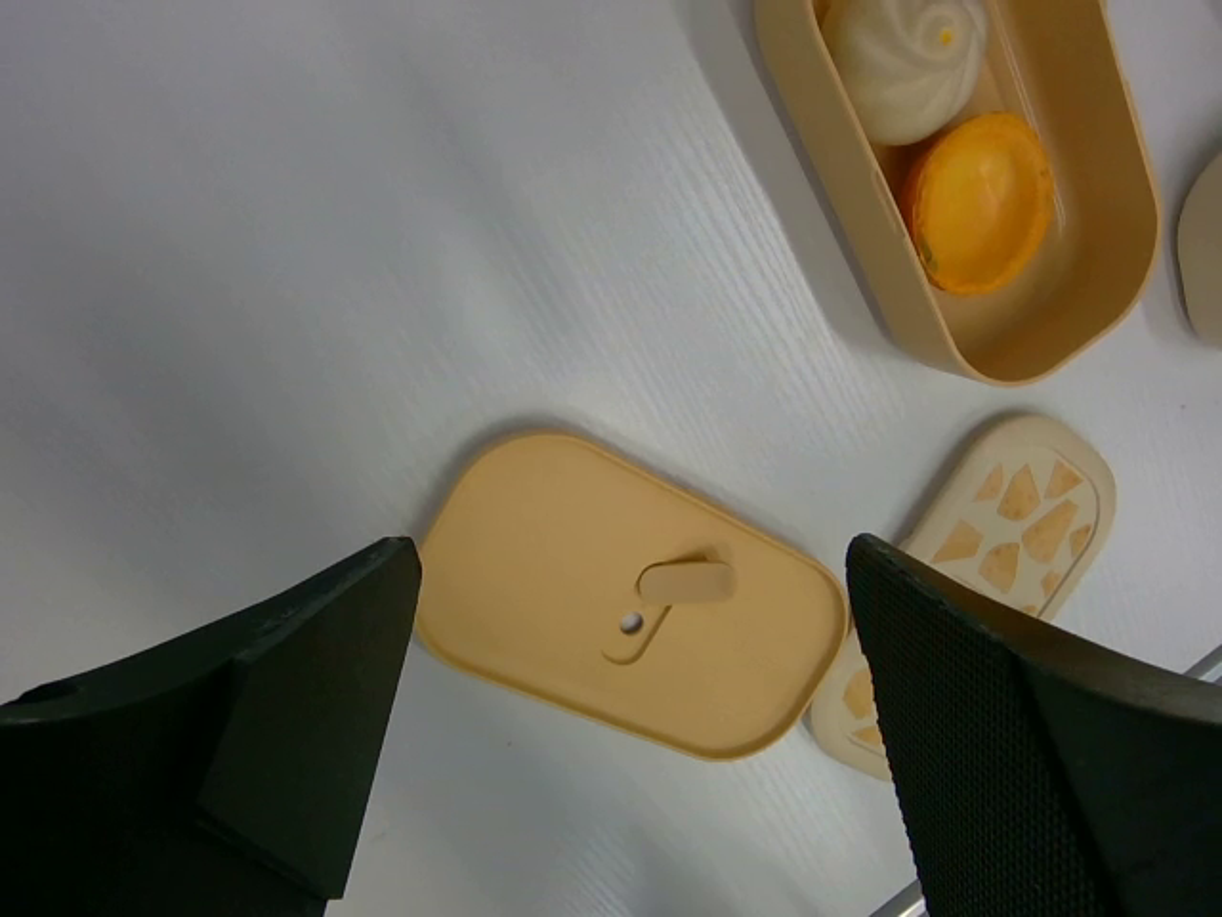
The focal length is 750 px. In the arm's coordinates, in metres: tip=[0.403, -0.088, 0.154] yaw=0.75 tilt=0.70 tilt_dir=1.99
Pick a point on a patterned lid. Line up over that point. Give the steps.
Patterned lid: at (993, 537)
Where the gripper would land: (536, 438)
Offset right in the picture: about 0.212 m
Offset up in the picture: about -0.060 m
Picture right, in the arm's axes = (cos(yaw), sin(yaw)) = (cos(0.75), sin(0.75)) = (0.732, 0.682)
Picture up, in the arm's axes = (-sin(yaw), cos(yaw)) = (-0.682, 0.732)
Move = offset right * picture right + offset up * picture up = 0.212 * (0.732, 0.682) + (-0.060) * (-0.682, 0.732) = (0.196, 0.101) m
New position = tip + move = (0.403, -0.088) + (0.196, 0.101) = (0.599, 0.013) m
Distance to move = sqrt(0.196^2 + 0.101^2) = 0.220 m
Lined up before moving (within 0.02 m)? 0.220 >= 0.02, so no
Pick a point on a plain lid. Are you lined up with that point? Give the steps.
Plain lid: at (556, 554)
Where the gripper would land: (536, 438)
Offset right in the picture: about 0.007 m
Offset up in the picture: about -0.046 m
Picture right, in the arm's axes = (cos(yaw), sin(yaw)) = (cos(0.75), sin(0.75)) = (0.732, 0.682)
Picture up, in the arm's axes = (-sin(yaw), cos(yaw)) = (-0.682, 0.732)
Move = offset right * picture right + offset up * picture up = 0.007 * (0.732, 0.682) + (-0.046) * (-0.682, 0.732) = (0.036, -0.029) m
New position = tip + move = (0.403, -0.088) + (0.036, -0.029) = (0.439, -0.117) m
Distance to move = sqrt(0.036^2 + (-0.029)^2) = 0.046 m
Lined up (within 0.02 m)? 0.046 >= 0.02, so no
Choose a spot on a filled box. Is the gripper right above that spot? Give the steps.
Filled box: at (1070, 287)
Where the gripper would land: (536, 438)
Offset right in the picture: about 0.225 m
Offset up in the picture: about 0.053 m
Picture right, in the arm's axes = (cos(yaw), sin(yaw)) = (cos(0.75), sin(0.75)) = (0.732, 0.682)
Picture up, in the arm's axes = (-sin(yaw), cos(yaw)) = (-0.682, 0.732)
Move = offset right * picture right + offset up * picture up = 0.225 * (0.732, 0.682) + 0.053 * (-0.682, 0.732) = (0.129, 0.192) m
New position = tip + move = (0.403, -0.088) + (0.129, 0.192) = (0.532, 0.104) m
Distance to move = sqrt(0.129^2 + 0.192^2) = 0.231 m
Lined up (within 0.02 m)? 0.231 >= 0.02, so no
